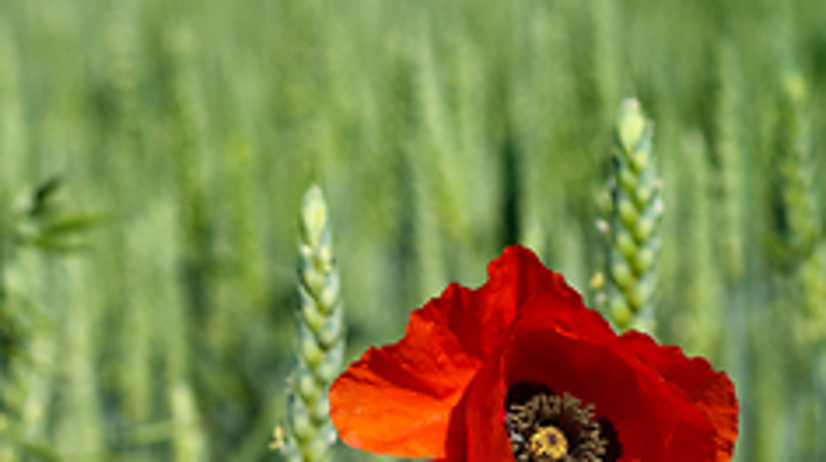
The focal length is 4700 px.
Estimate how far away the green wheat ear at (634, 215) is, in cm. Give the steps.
Edge pixels: (637, 99), (622, 329)
Real size ≈ 4.7 cm
Apparent size = √((637 − 622)² + (329 − 99)²) = 230 px
Distance = focal length × real size ÷ apparent size = 4700 × 4.7 ÷ 230 = 96.0 cm
